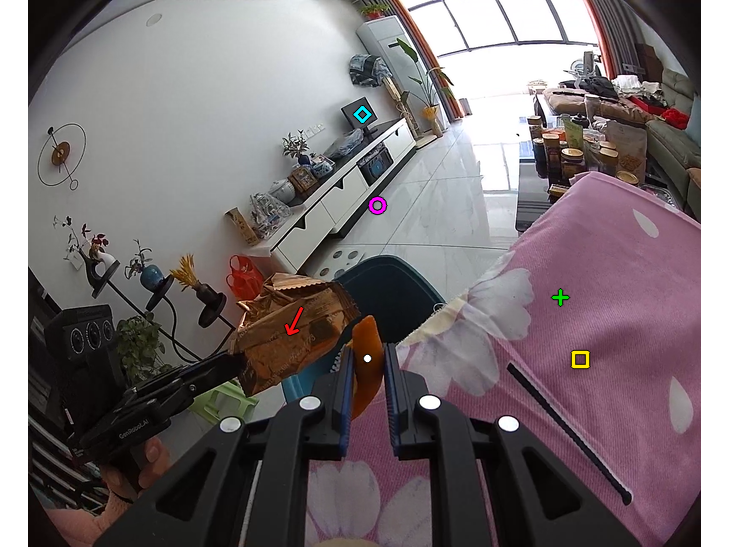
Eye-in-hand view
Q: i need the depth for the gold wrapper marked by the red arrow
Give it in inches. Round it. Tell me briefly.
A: Maybe 6 inches.
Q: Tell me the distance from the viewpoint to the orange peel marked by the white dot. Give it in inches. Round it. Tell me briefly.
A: Somewhere near 4 inches.
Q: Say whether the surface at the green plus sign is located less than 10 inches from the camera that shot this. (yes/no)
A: Yes.
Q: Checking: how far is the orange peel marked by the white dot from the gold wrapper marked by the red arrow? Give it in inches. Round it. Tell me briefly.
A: Around 3 inches.
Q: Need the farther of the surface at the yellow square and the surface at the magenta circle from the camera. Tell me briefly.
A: The surface at the magenta circle, I'd say.
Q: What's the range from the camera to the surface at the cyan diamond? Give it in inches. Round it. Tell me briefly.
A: I'd estimate 81 inches.
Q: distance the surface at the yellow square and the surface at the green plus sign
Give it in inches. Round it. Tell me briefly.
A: Roughly 2 inches in a straight line.
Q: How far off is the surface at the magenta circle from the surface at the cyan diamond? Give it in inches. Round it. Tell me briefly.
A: roughly 42 inches
